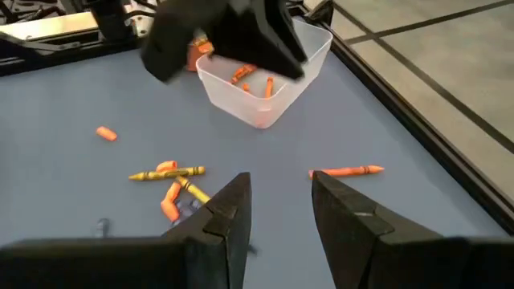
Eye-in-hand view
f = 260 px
**To keep the orange crayon at [365, 169] from colliding with the yellow crayon at [188, 185], which sideways direction in the image should it not be moved, left or right?**
Left.

**A pointer held at the orange crayon at [365, 169] should indicate the yellow crayon at [188, 185]. Which way in the image does it aim horizontally, right or left?**
Left.

